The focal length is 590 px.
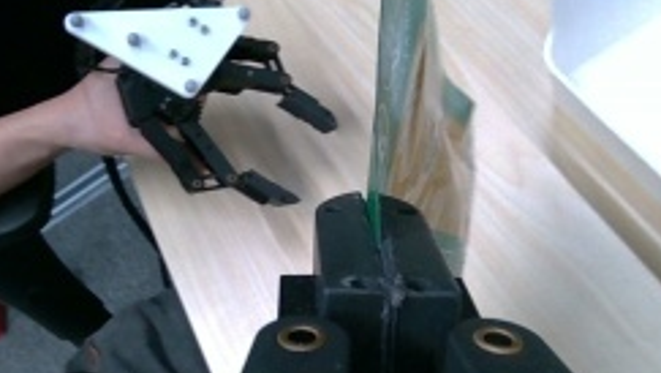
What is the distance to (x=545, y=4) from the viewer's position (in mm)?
432

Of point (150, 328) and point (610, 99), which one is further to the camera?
point (150, 328)

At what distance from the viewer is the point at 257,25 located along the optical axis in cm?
51.9

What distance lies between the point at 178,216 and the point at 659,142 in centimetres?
33.0

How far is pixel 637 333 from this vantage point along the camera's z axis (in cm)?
32.1

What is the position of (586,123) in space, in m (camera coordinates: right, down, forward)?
(0.155, -0.038, 0.366)

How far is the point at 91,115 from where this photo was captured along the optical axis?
39.5 centimetres

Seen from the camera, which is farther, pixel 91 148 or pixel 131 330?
pixel 131 330

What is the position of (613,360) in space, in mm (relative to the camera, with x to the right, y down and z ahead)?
(150, 93, 319)

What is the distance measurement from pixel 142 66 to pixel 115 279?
1042mm

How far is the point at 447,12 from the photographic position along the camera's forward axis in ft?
1.50

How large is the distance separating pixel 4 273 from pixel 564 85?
477mm

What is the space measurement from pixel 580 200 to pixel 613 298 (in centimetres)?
6.2

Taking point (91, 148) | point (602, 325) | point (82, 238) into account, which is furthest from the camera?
point (82, 238)

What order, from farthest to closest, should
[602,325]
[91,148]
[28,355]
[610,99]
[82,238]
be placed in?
[82,238] → [28,355] → [91,148] → [610,99] → [602,325]

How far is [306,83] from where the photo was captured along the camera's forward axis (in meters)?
0.47

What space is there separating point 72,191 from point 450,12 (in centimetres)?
113.8

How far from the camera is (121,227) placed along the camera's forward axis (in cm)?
129.4

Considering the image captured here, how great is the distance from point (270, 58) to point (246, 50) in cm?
1.8

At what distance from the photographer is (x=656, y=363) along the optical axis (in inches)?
12.30

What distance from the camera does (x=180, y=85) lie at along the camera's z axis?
305 millimetres

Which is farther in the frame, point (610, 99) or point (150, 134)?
point (610, 99)

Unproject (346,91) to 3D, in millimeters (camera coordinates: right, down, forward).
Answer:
(12, -73, 456)
